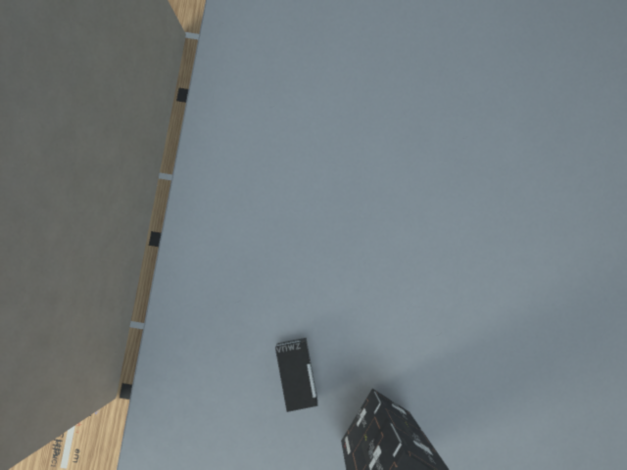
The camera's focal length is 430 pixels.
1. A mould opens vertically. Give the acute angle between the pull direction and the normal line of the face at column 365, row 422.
About 90°
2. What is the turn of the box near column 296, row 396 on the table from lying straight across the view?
About 79°
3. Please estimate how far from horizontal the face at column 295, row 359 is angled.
About 0°
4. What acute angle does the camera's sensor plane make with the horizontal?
About 5°
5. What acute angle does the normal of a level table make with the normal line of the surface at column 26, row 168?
About 90°
